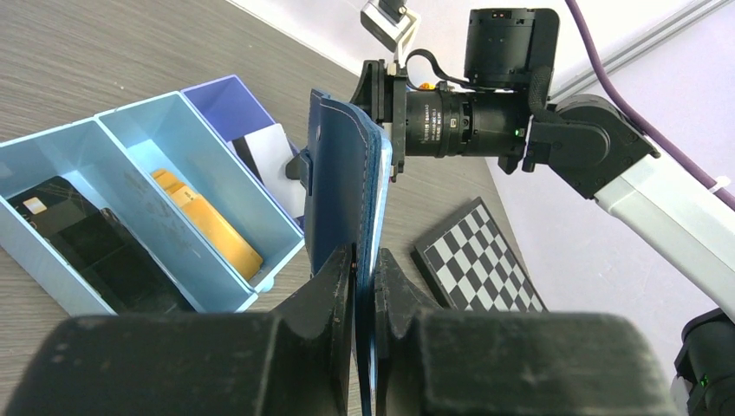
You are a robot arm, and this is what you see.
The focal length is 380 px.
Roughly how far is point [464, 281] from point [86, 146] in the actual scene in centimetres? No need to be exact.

51 cm

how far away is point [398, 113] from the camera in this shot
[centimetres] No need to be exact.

30 cm

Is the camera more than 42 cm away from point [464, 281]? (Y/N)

Y

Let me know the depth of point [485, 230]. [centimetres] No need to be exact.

74 cm

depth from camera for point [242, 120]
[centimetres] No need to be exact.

39 cm

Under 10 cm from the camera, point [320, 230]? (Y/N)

N

